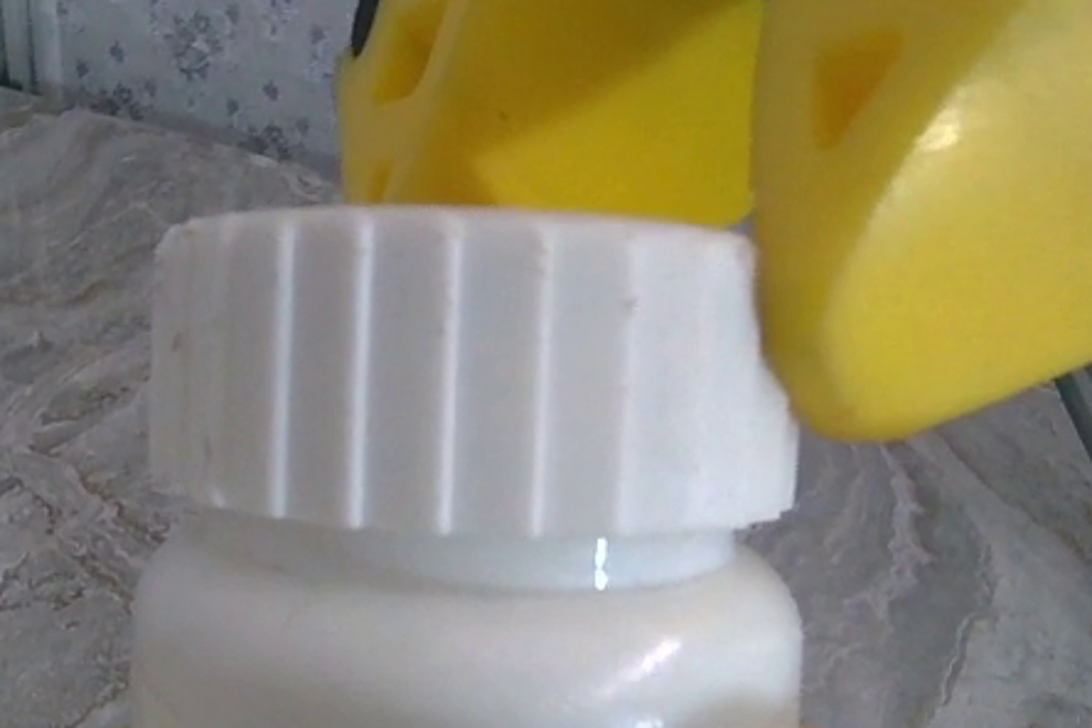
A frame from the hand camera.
How long is the ribbed white cap near <397, 370> please (centimeters)?

3.5

Need depth of the ribbed white cap near <397, 370> from the camera. Report lengths in centimeters.

4.6

is the ribbed white cap near <397, 370> over 3cm wide

No.

How far are the small white bottle near <468, 657> and the ribbed white cap near <397, 370> from each other (centimeters)?

1.4

